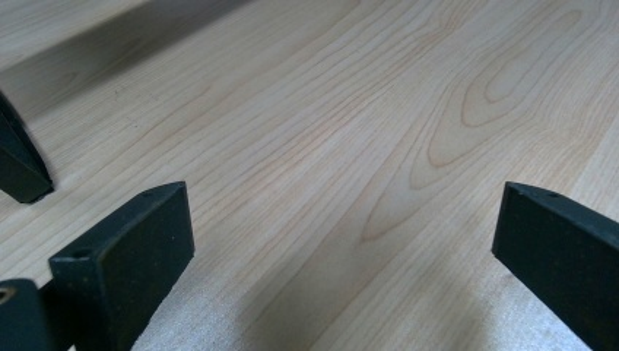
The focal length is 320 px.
Operator: If I'm looking through this camera, how far away is the spot at (x=539, y=287)?
Robot: ~8.2 cm.
Operator: Find the real distance, not the image one, between the spot at (x=263, y=208) and the spot at (x=196, y=322).
Robot: ~8.2 cm.
Operator: Checking: how far is the spot at (x=340, y=81) from my camera right now?
Robot: ~30.3 cm.
Operator: Depth-wise, which is further back, the spot at (x=100, y=190) or the spot at (x=196, y=322)?
Robot: The spot at (x=100, y=190).
